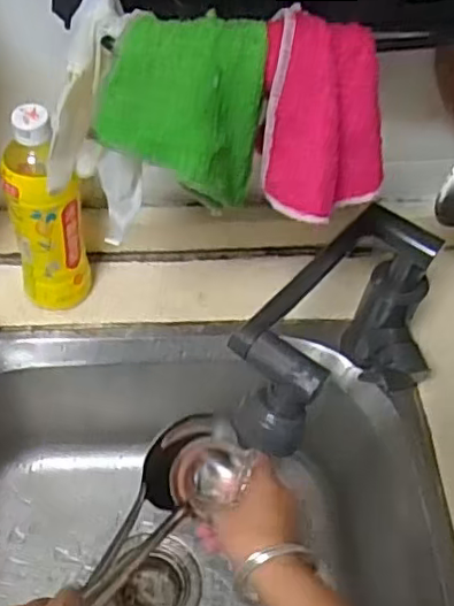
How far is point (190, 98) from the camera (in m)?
0.38
